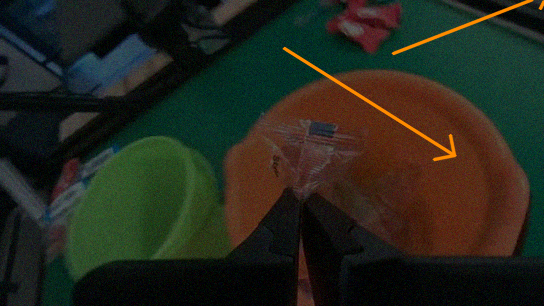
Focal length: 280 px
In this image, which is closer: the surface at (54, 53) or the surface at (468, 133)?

the surface at (468, 133)

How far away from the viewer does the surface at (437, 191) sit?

~19.3cm

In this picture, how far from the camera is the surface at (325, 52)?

~42.5cm

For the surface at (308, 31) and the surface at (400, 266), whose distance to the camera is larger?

the surface at (308, 31)

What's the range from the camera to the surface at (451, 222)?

~17.2cm

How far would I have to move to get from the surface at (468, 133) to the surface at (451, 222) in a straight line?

~5.7cm

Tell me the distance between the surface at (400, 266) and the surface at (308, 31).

~48.3cm

